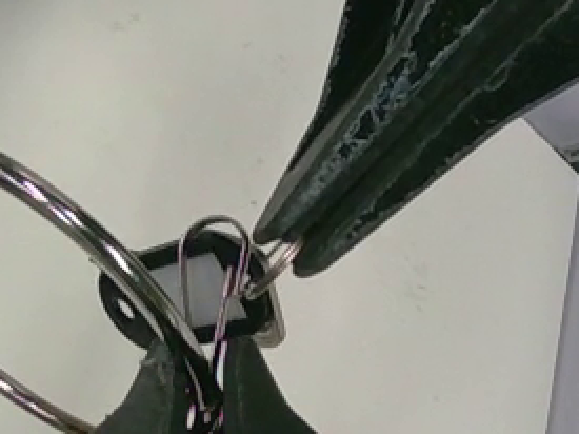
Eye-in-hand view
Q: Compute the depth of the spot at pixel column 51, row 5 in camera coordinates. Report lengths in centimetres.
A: 55.1 cm.
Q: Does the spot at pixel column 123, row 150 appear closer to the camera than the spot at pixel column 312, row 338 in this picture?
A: Yep.
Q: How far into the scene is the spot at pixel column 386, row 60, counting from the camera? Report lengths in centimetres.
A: 12.6 cm.
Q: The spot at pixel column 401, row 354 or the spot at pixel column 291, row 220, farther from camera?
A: The spot at pixel column 401, row 354.
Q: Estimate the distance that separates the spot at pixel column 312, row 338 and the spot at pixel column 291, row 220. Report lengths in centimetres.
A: 53.2 cm.
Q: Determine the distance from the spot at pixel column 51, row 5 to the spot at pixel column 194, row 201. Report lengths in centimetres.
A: 16.9 cm.
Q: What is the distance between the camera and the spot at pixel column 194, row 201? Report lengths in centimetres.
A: 60.3 cm.
